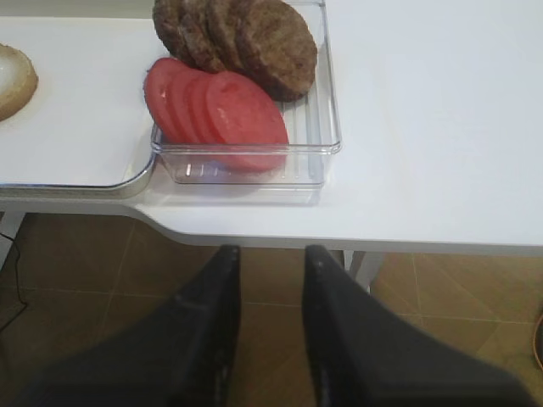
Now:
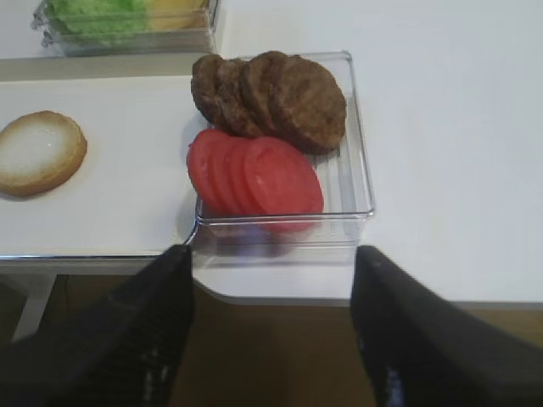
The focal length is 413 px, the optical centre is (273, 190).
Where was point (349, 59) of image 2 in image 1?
[321, 5]
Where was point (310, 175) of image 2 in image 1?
[277, 117]
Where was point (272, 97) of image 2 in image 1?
[240, 31]
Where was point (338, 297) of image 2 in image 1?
[299, 236]
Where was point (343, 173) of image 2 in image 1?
[310, 119]
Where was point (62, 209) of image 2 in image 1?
[6, 142]
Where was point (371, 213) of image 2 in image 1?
[336, 146]
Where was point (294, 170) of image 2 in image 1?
[260, 109]
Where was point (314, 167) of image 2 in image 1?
[281, 112]
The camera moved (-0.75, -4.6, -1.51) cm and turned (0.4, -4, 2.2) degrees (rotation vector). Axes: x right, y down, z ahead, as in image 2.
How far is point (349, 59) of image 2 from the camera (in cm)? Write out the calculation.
In image 1: (321, 5)
Lens distortion: small
Without the rotation = (321, 5) rotated by (-0.4, 4, -2.2) degrees = (343, 4)
Parallax in y = 4 - 59 = -55 px
Pixels from centre = 4 - 190 = -186 px
Depth = (focal length × move down - pixels from centre × move ahead) / parallax = (413 × (-4.6) - (-186) × (-1.51)) / (-55) = (-1899.8 - 280.86) / (-55) = -2180.66 / (-55) = 39.6 cm
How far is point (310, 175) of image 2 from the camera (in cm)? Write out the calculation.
In image 1: (277, 117)
Lens distortion: small
Without the rotation = (277, 117) rotated by (-0.4, 4, -2.2) degrees = (303, 119)
Parallax in y = 119 - 175 = -56 px
Pixels from centre = 119 - 190 = -71 px
Depth = (focal length × move down - pixels from centre × move ahead) / parallax = (413 × (-4.6) - (-71) × (-1.51)) / (-56) = (-1899.8 - 107.21) / (-56) = -2007.01 / (-56) = 35.8 cm
